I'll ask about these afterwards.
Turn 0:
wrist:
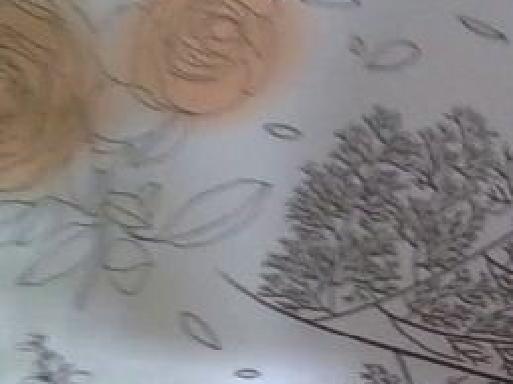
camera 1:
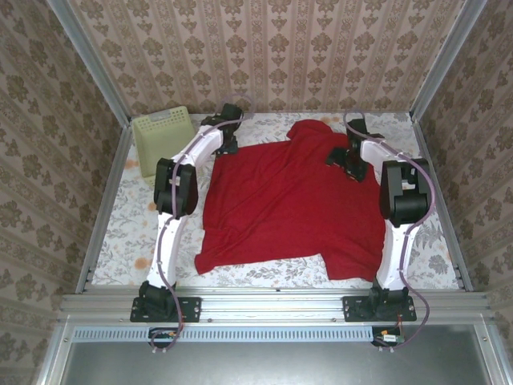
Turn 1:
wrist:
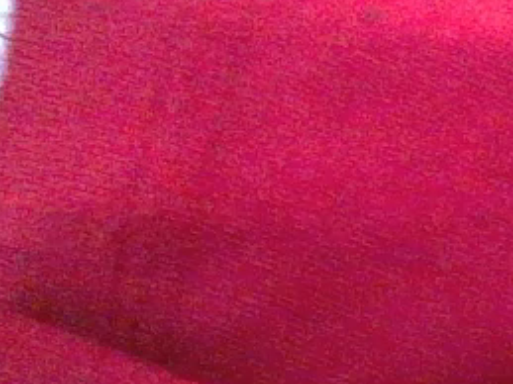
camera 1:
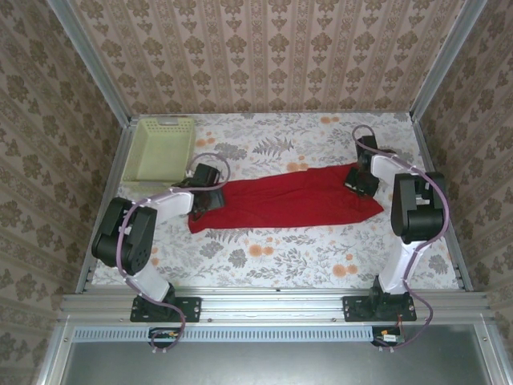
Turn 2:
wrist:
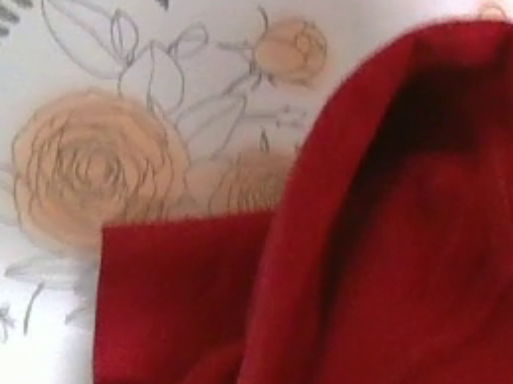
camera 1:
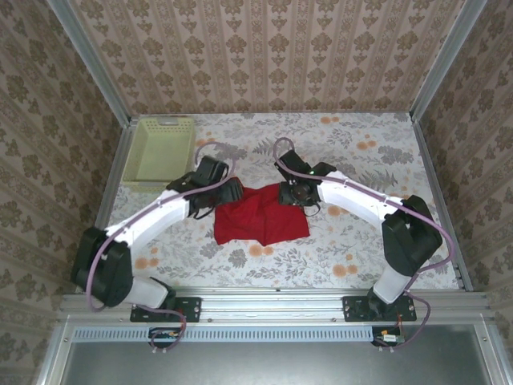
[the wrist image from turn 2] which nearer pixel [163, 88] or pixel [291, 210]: Pixel [291, 210]
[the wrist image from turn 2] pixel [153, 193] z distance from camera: 197 mm
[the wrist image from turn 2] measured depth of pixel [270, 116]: 203 mm
